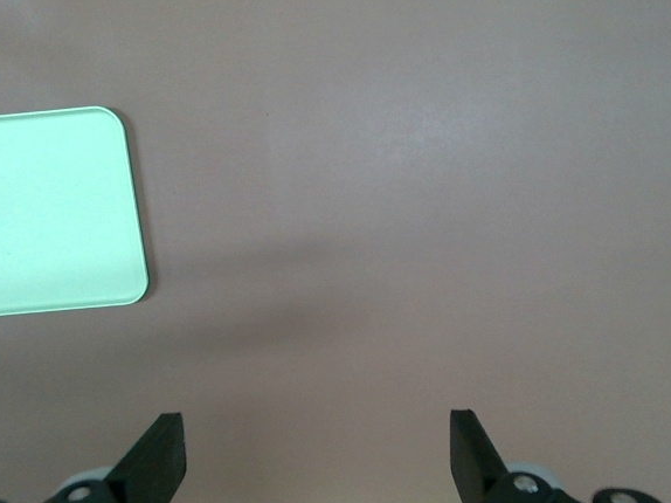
Comparing how far the surface at (366, 459) and the surface at (472, 4) are from the camera, the farther is the surface at (366, 459).
From the viewpoint of this photo, the surface at (102, 209) is 62 centimeters away.
The distance between the lens and the surface at (492, 363) is 63 centimeters.
The image puts the surface at (126, 157) at a depth of 60 centimeters.
In this image, the depth of the surface at (179, 377) is roughly 65 centimeters.
